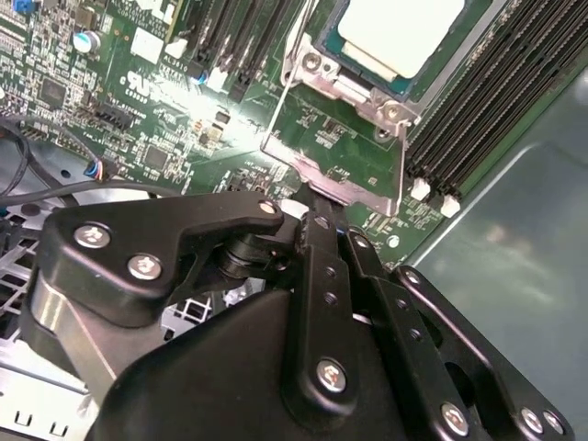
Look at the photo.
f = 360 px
**For this image, determine the depth of the spot at (412, 161).
[1] 37 centimeters
[2] 19 centimeters**
[2]

**depth of the spot at (421, 18)
[1] 8 centimeters
[2] 16 centimeters**
[2]

**From the camera's point of view, how much farther is the spot at (524, 202) than the spot at (154, 396)?
[1] 4 centimeters
[2] 7 centimeters
[3] 12 centimeters**
[3]

**How far does the spot at (114, 342) lie from the point of view of this shot?
[1] 14 centimeters
[2] 6 centimeters**
[2]

**I need the actual distance from the spot at (154, 396) to the spot at (524, 202), not the on-screen one.
[1] 18 centimeters
[2] 13 centimeters**
[1]

**What's the depth of the spot at (291, 39) in this frame?
[1] 8 centimeters
[2] 17 centimeters**
[2]

**Distance of the spot at (388, 375) from camera < 10 centimeters?
[1] No
[2] Yes**
[2]

**Now find how far the spot at (114, 342) is from the spot at (388, 375).
[1] 10 centimeters
[2] 6 centimeters**
[2]

